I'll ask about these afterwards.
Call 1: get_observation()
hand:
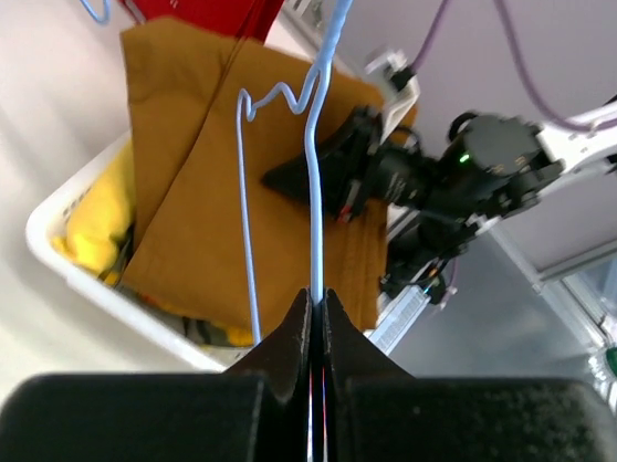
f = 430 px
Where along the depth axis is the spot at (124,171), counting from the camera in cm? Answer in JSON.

{"value_cm": 43}

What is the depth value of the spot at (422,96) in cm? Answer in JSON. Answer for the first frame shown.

{"value_cm": 91}

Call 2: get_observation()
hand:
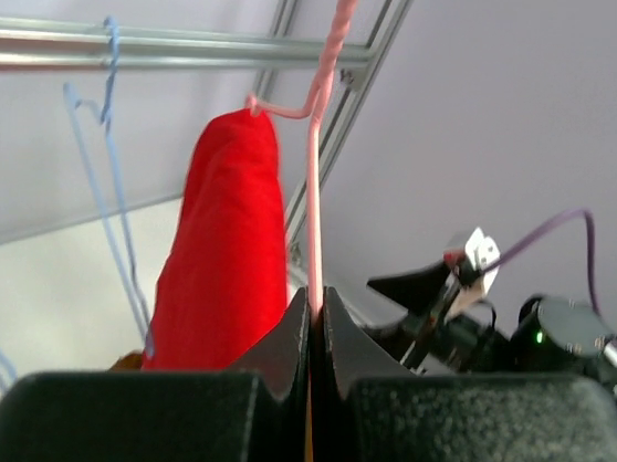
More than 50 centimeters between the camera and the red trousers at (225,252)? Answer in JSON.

{"value": false}

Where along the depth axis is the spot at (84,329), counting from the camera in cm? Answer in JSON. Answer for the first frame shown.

{"value_cm": 46}

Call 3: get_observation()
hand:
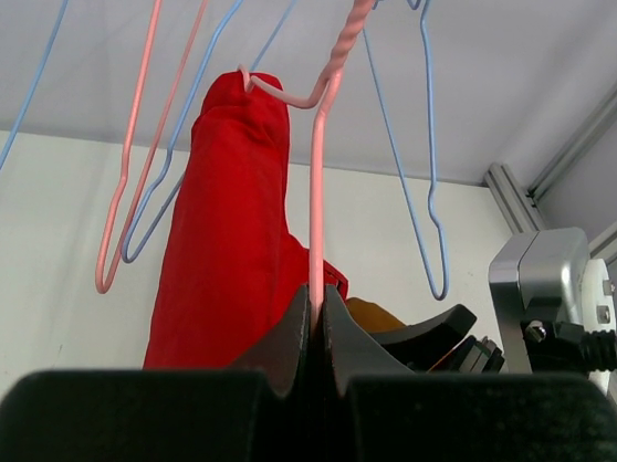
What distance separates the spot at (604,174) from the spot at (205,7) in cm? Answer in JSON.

{"value_cm": 76}

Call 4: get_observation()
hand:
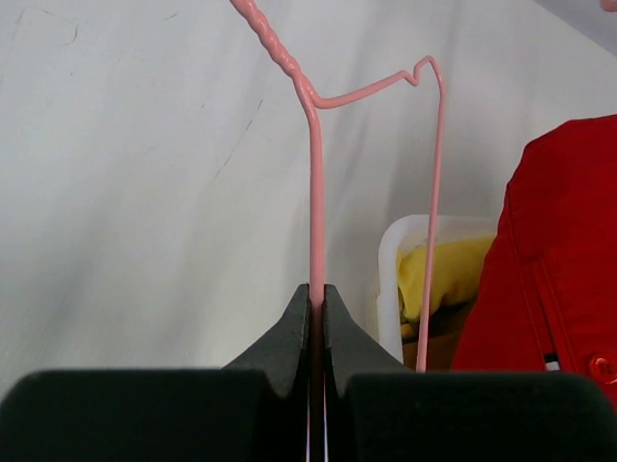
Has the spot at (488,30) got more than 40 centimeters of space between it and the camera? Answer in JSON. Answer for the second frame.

{"value": true}

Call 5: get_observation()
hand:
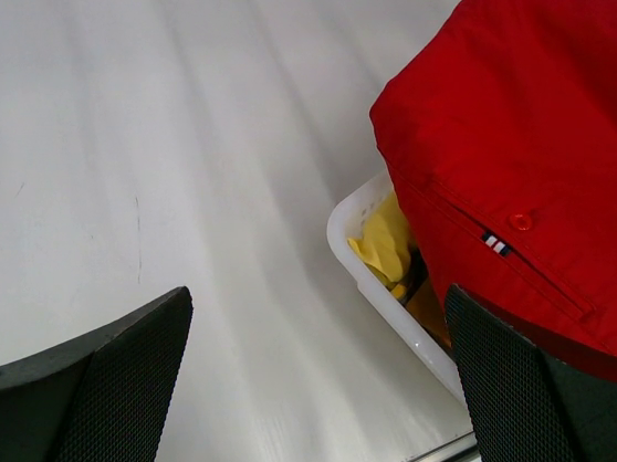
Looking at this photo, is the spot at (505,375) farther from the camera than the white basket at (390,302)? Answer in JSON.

{"value": false}

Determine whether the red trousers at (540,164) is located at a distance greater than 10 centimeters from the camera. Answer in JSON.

{"value": true}

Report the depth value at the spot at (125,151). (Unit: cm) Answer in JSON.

{"value_cm": 48}

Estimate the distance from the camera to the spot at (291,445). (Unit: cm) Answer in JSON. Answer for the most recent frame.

{"value_cm": 36}

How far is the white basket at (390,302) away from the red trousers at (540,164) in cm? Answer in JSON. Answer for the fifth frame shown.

{"value_cm": 15}

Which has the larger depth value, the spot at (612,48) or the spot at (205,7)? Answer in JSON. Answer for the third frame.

{"value": "spot at (612,48)"}

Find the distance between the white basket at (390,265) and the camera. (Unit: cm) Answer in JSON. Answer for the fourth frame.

{"value_cm": 31}

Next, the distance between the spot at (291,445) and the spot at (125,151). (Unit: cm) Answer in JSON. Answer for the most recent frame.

{"value_cm": 35}

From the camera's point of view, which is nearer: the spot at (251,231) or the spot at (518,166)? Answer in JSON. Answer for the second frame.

{"value": "spot at (251,231)"}

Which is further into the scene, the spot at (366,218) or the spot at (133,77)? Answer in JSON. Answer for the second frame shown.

{"value": "spot at (366,218)"}

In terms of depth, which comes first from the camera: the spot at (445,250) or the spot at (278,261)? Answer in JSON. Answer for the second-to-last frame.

{"value": "spot at (445,250)"}

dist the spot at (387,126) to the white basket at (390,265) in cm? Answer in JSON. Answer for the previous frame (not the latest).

{"value_cm": 22}

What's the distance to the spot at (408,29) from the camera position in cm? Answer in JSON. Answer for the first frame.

{"value_cm": 87}

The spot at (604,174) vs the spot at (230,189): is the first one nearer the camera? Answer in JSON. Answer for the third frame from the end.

{"value": false}

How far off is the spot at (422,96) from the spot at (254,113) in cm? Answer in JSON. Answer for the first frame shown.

{"value_cm": 57}

